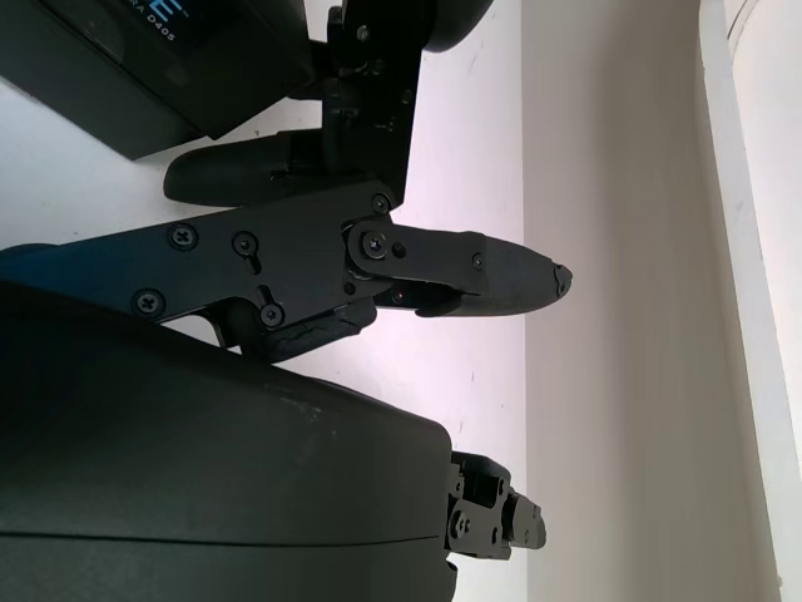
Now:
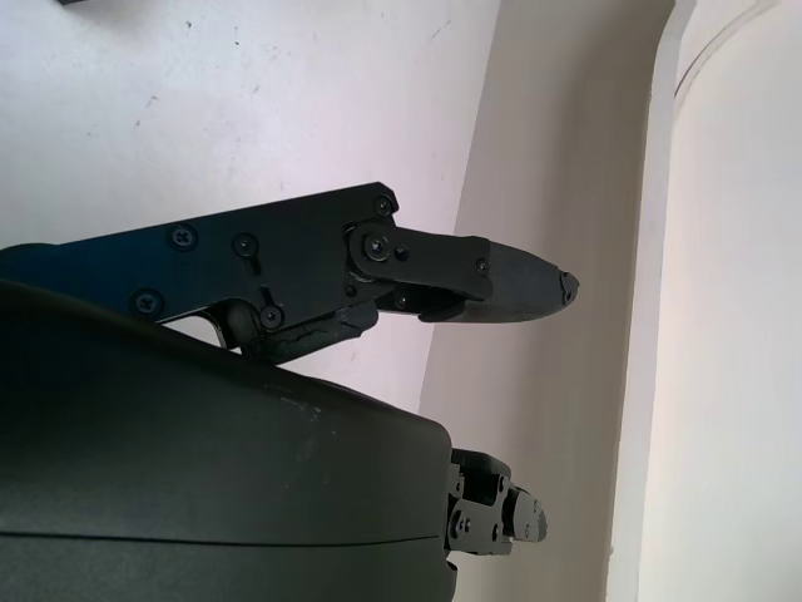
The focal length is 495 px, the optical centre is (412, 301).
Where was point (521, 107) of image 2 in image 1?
[557, 108]
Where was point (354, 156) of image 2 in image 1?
[425, 216]
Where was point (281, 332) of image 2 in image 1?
on the gripper
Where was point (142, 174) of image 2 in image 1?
hidden
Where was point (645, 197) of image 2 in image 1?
[723, 180]
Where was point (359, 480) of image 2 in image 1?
on the gripper
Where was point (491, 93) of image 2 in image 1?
[523, 101]
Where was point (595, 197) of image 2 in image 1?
[658, 186]
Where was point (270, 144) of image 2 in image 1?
hidden
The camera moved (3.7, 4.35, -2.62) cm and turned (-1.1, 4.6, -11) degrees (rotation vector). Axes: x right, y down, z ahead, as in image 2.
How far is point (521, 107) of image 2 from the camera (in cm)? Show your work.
In image 1: (557, 108)
Lens distortion: small
With the camera's turn undone = (557, 108) rotated by (1.1, -4.6, 11) degrees = (550, 129)
Disparity in x = 550 − 521 = 29 px
Pixels from centre = 550 − 412 = 138 px
Depth = (focal length × move right − pixels from centre × move ahead) / disparity = (495 × 3.7 − 138 × (-2.62)) / 29 = (1831.5 − (-361.56)) / 29 = 2193.06 / 29 = 75.6 cm
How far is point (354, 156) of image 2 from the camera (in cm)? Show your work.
In image 1: (425, 216)
Lens distortion: small
With the camera's turn undone = (425, 216) rotated by (1.1, -4.6, 11) degrees = (402, 207)
Disparity in y = 207 − 156 = 51 px
Pixels from centre = 207 − 301 = -94 px
Depth = (focal length × move down − pixels from centre × move ahead) / disparity = (495 × 4.35 − (-94) × (-2.62)) / 51 = (2153.25 − 246.28) / 51 = 1906.97 / 51 = 37.4 cm
